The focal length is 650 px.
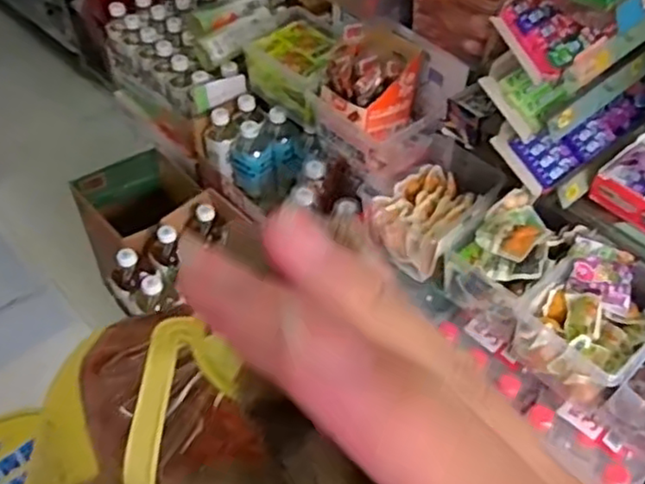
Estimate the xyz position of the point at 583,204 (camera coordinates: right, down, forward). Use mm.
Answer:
(393, -55, 949)

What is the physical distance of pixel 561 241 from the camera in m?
0.93

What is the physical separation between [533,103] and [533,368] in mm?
375

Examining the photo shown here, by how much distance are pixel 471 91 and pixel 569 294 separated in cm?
36.0

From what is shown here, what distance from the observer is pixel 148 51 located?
1.37 meters

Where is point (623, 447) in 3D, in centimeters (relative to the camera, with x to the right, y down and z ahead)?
(40.4, 27.4, 83.3)

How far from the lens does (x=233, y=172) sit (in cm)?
129.1

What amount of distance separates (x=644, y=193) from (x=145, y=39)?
1007 mm

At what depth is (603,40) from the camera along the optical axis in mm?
816

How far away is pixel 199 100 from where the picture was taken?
4.104 ft

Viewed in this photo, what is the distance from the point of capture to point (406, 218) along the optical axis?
1.04 metres

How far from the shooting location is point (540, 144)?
92.4cm

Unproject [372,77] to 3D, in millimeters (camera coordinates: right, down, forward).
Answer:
(87, -267, 1065)

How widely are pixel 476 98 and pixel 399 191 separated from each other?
0.629 feet

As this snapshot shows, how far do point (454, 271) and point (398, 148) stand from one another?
246mm

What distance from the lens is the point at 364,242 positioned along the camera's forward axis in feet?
3.46

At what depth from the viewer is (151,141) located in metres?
1.53
